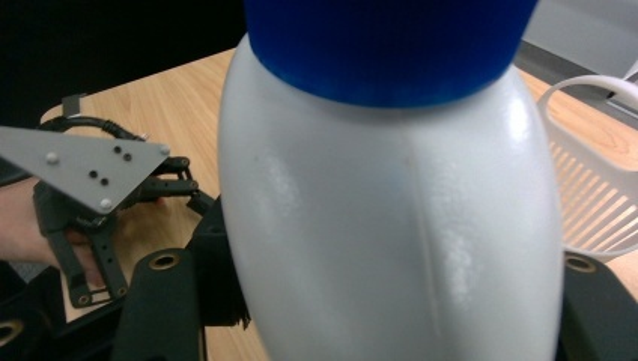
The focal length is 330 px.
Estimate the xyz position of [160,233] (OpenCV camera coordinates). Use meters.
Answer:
(-0.150, 0.051, 0.309)

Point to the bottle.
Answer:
(391, 203)

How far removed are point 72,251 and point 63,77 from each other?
3.754 feet

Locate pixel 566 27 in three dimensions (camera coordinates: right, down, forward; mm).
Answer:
(1051, -646, 1375)

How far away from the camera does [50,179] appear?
17.4 centimetres

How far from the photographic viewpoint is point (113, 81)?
1.16 meters

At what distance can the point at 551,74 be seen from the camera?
1466mm

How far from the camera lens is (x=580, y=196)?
0.26 meters

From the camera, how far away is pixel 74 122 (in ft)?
0.72

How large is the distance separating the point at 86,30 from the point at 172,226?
1.04 metres

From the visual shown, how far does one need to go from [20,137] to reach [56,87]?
1.18m

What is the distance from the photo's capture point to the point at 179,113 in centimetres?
42.2

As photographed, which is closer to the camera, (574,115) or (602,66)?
(574,115)

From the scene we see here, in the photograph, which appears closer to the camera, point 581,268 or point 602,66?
point 581,268

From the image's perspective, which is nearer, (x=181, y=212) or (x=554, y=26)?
(x=181, y=212)

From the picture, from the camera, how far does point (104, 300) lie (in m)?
0.23

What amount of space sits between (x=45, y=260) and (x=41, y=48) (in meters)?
1.08

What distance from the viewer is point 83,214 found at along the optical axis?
21.9 cm
